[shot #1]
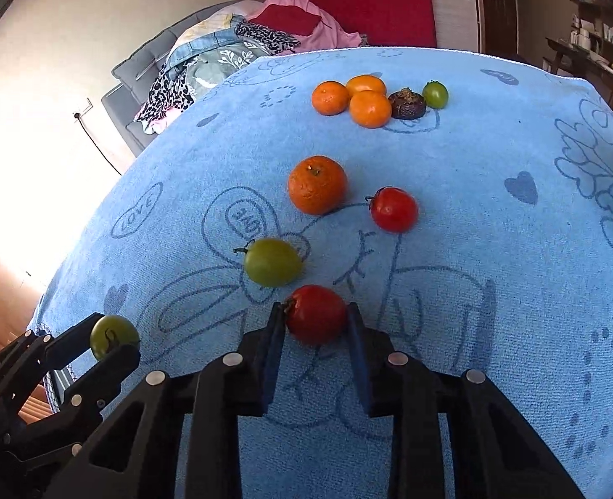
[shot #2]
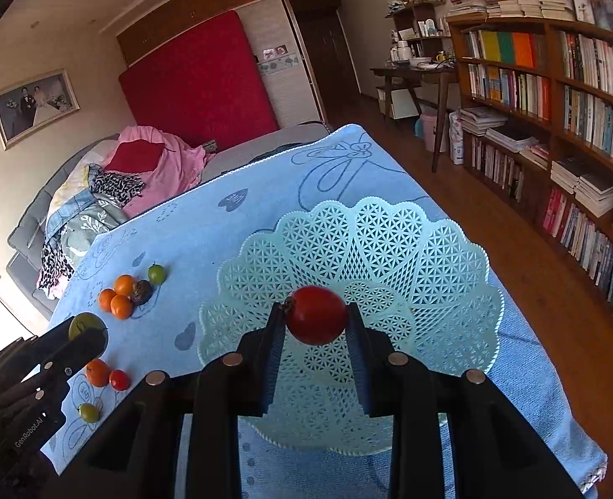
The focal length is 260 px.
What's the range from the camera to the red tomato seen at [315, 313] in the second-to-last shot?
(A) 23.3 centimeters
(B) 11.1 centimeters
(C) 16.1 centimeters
B
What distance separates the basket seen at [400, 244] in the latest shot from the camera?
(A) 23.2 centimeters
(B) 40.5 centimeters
A
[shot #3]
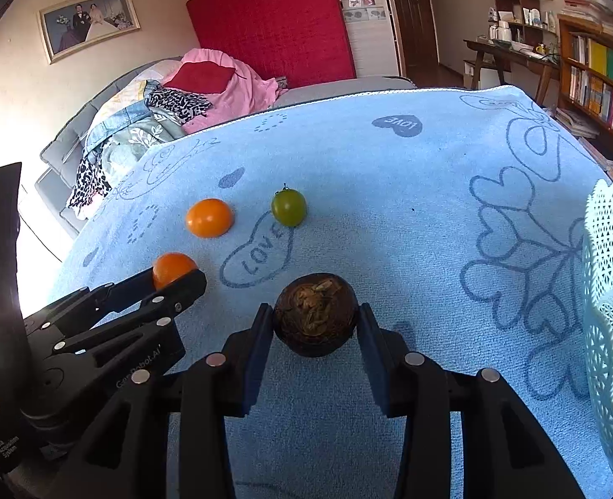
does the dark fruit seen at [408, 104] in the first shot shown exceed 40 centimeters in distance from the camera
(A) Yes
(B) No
B
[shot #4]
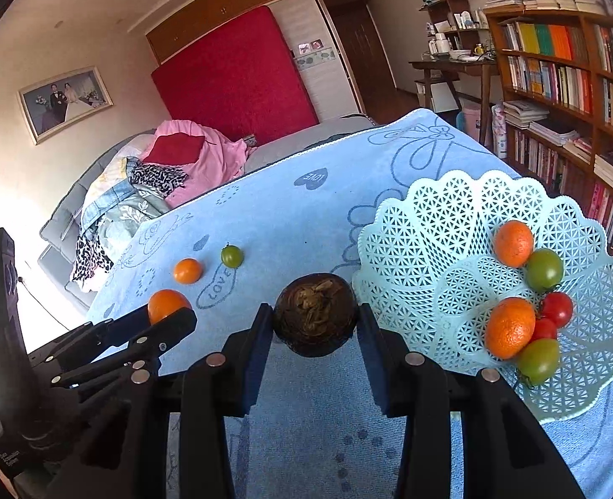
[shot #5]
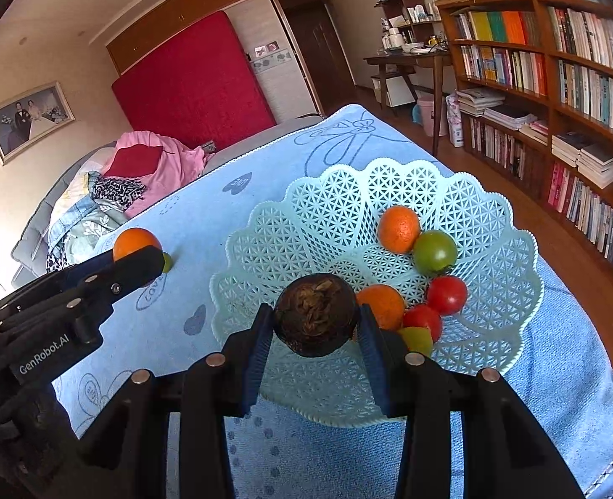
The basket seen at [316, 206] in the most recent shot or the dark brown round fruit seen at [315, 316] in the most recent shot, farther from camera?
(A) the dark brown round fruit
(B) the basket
B
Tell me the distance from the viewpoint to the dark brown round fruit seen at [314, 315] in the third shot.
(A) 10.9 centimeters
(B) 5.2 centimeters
A
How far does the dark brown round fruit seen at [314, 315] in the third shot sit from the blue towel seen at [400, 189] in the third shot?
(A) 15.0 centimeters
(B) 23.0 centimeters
A
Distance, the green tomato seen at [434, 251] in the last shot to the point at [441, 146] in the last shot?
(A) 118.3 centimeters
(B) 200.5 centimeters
B
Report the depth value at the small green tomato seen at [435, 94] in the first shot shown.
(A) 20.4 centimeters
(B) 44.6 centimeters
A
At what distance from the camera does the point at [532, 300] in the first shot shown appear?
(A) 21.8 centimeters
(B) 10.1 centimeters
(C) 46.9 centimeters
B
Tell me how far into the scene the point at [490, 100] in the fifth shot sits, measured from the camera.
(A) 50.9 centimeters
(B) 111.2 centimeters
B
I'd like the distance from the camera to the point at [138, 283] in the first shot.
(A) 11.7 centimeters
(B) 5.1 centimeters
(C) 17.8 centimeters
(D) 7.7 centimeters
C
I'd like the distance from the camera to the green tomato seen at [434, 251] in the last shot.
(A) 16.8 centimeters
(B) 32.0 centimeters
A
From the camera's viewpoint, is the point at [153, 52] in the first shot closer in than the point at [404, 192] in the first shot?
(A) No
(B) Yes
A
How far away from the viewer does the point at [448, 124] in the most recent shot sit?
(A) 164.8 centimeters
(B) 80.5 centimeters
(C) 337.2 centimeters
A
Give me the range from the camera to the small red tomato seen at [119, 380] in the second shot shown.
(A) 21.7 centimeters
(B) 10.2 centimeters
A
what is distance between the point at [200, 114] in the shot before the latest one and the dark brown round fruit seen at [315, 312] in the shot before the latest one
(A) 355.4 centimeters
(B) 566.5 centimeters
A
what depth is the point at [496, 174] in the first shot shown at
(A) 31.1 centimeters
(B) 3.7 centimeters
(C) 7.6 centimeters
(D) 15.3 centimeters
D
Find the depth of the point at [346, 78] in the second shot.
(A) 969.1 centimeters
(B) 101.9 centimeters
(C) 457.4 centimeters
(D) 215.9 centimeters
C
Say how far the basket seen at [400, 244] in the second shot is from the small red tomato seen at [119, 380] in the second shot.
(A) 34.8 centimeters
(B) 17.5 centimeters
A
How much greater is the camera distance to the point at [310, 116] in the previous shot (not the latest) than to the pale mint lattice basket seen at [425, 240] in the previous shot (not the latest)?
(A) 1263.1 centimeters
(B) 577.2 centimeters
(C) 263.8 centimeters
C
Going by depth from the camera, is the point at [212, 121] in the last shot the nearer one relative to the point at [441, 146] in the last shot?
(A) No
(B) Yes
A
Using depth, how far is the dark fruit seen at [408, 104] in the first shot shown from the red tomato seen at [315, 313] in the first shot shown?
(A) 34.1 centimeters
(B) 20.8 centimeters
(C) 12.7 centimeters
B
